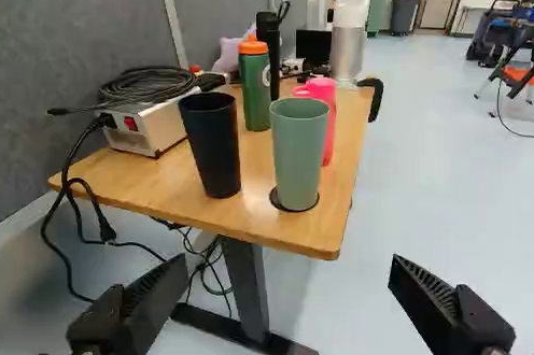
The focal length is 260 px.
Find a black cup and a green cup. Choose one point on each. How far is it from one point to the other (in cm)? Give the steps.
Black cup: pixel (212, 143), depth ≈ 39.8 cm
Green cup: pixel (299, 152), depth ≈ 36.9 cm
Offset in the image plane ≈ 13.5 cm
Depth offset = 39.8 - 36.9 = 2.9 cm
Total distance = sqrt(offset in the image plane^2 + depth offset^2) = sqrt(13.5^2 + 2.9^2) = 13.8 cm
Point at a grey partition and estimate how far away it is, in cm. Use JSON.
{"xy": [66, 52], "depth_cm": 54.0}
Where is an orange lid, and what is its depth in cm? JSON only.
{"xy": [253, 47], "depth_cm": 57.9}
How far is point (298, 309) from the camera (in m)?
1.03
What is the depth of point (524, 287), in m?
1.12
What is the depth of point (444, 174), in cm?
181.2
